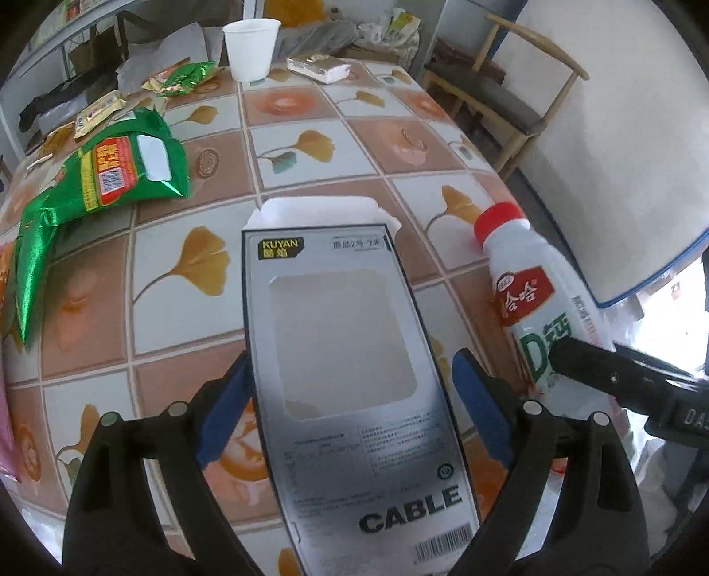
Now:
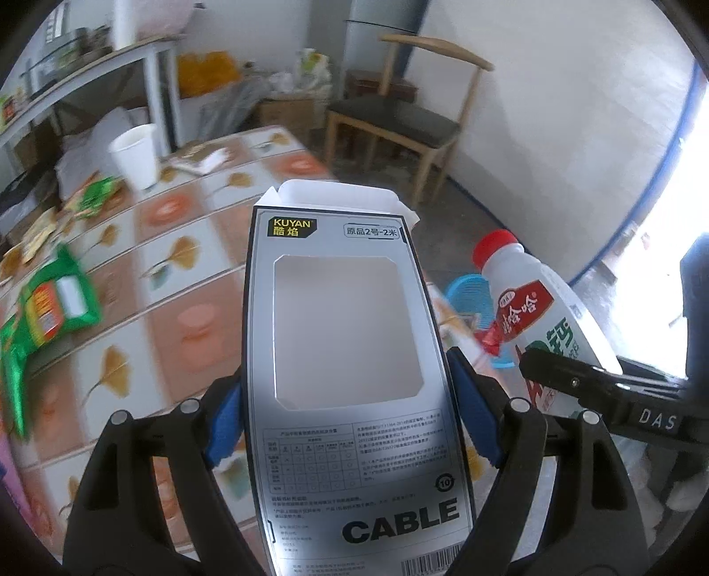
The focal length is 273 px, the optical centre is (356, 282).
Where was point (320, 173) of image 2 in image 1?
[447, 119]
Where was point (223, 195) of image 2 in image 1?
[353, 106]
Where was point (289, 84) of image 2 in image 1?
[378, 36]
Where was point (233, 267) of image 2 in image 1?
[377, 174]
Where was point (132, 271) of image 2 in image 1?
[239, 150]
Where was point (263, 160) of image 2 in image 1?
[389, 89]
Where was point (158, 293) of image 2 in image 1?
[277, 179]
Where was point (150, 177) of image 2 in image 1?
[261, 70]
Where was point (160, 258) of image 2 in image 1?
[279, 144]
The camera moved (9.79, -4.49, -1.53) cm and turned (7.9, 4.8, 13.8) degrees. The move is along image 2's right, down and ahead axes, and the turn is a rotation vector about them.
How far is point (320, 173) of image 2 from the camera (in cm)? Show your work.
Match in image 1: (447, 119)
Lens distortion: too large to triangulate
Depth ~ 36.9 cm
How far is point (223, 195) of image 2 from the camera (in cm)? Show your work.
Match in image 1: (353, 106)
Lens distortion: too large to triangulate
Depth ~ 30.5 cm
